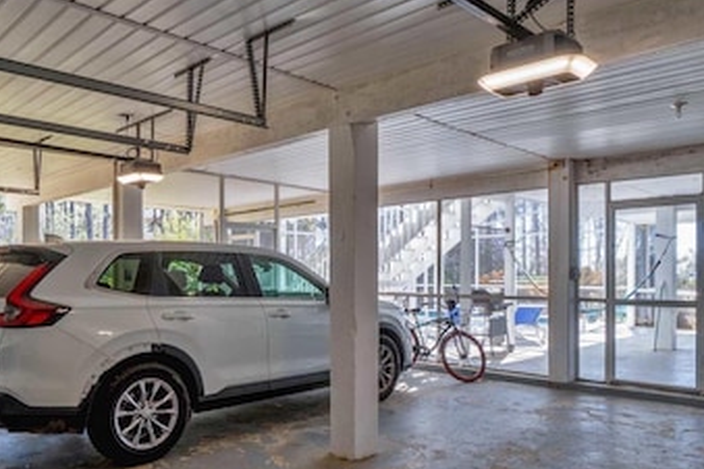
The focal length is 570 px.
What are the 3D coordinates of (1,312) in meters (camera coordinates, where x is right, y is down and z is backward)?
(-2.17, 0.49, -3.41)

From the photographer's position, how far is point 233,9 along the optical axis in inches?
129

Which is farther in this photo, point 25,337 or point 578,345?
point 578,345

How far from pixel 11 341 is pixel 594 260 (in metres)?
6.28

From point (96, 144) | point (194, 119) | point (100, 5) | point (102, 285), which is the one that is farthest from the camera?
point (96, 144)

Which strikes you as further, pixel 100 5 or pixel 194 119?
pixel 194 119

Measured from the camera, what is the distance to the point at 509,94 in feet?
9.99

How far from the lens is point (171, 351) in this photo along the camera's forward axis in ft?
13.1

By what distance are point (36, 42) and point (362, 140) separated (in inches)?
89.1

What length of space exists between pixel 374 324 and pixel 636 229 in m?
4.29

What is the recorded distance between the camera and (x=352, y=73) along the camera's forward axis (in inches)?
167

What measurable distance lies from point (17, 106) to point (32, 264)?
2.27 m

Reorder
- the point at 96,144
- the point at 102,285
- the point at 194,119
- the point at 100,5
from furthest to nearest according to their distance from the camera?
the point at 96,144
the point at 194,119
the point at 102,285
the point at 100,5

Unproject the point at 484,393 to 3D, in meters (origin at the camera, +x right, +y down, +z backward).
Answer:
(1.51, 1.84, -6.36)

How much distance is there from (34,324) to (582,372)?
625 cm

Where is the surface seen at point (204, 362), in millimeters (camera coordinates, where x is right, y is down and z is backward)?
(-1118, 979, -4179)

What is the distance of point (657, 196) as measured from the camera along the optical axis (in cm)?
690

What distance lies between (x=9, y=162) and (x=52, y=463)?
4763 mm

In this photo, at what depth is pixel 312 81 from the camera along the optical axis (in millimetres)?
4424

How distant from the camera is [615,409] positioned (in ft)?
18.6

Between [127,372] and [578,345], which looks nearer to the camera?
[127,372]

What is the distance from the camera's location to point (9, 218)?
1071 centimetres

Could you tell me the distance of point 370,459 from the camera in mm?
3965
